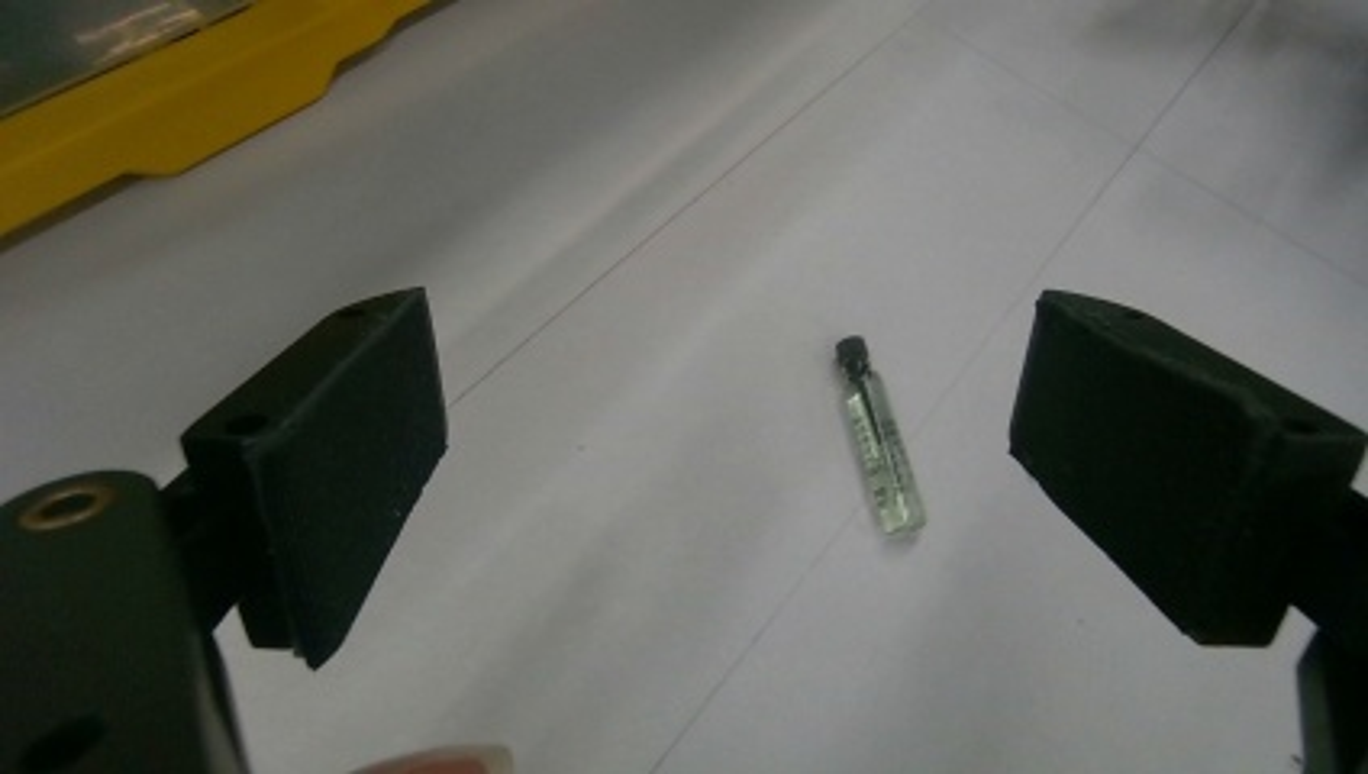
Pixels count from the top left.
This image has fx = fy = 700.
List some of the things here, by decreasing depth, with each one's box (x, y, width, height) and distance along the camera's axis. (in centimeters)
yellow plastic container: [0, 0, 429, 235]; 18.6 cm
small glass vial: [836, 335, 90, 204]; 17.5 cm

